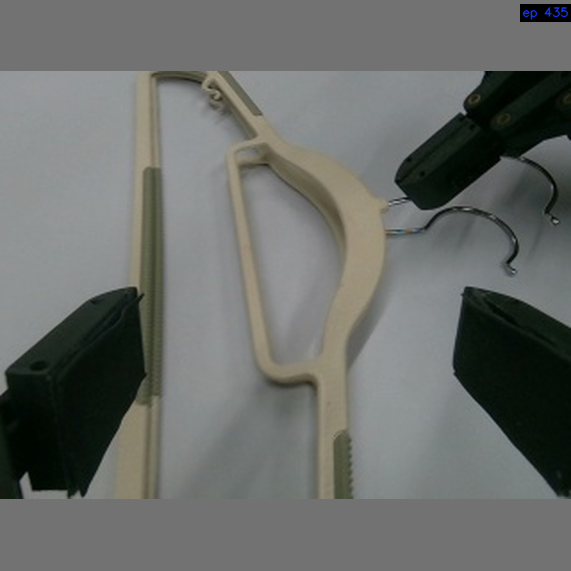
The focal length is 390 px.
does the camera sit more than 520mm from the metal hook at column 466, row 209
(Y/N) N.
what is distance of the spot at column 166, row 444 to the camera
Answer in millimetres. It's roughly 148mm from the lens.
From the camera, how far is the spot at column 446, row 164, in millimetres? Depth: 177mm.
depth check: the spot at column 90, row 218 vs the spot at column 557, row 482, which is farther the spot at column 90, row 218
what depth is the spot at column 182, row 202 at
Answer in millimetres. Looks like 228mm.
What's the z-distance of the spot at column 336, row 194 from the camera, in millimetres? The camera is 221mm from the spot at column 336, row 194.
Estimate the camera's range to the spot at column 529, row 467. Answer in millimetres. Looks like 152mm.
